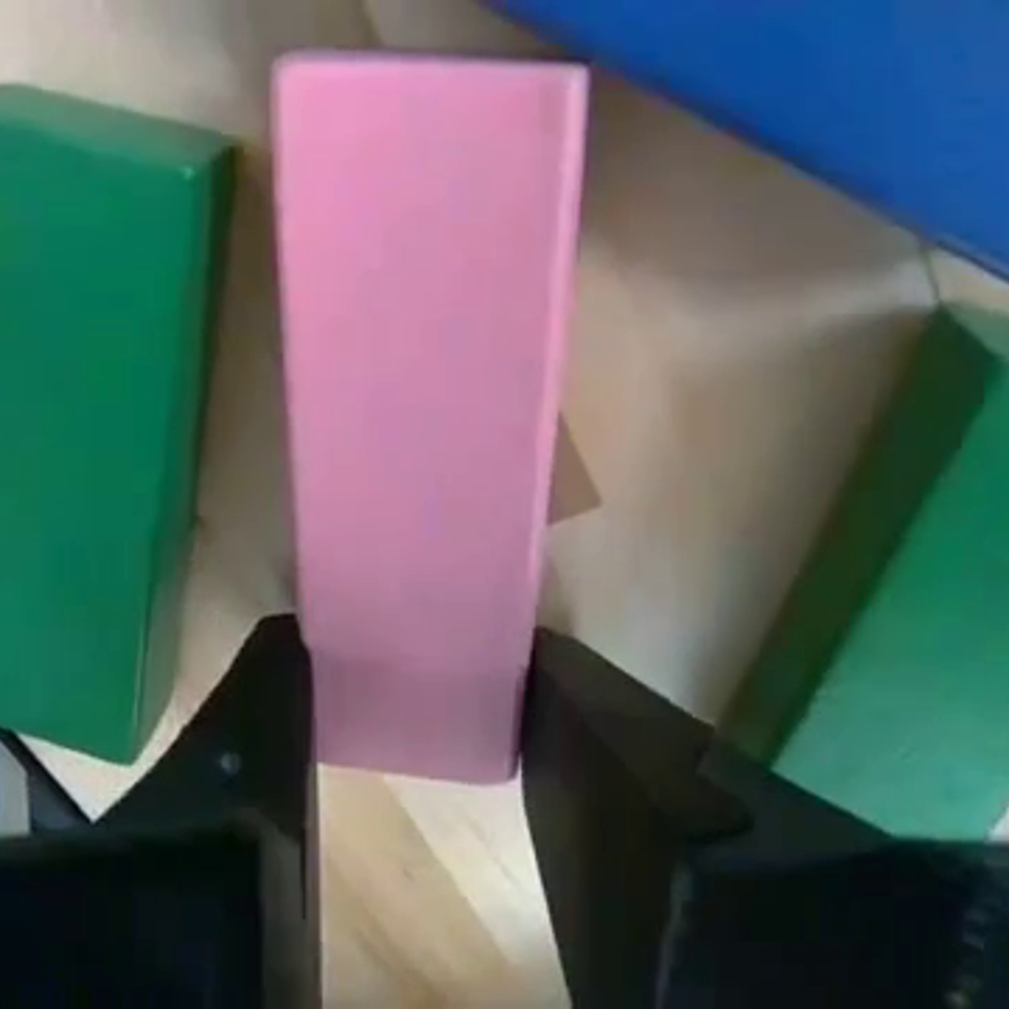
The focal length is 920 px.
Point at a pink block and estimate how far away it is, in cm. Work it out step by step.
Location: (416, 393)
Edges: (285, 410), (557, 426)
Span in the image = √((557 - 285)² + (426 - 410)²) = 272 px
True span ≈ 2.5 cm
Depth = focal length · true span / span in the image = 920 · 2.5 / 272 = 8.5 cm
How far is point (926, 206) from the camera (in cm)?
6.7
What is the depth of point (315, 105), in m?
0.072
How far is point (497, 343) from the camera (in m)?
0.079
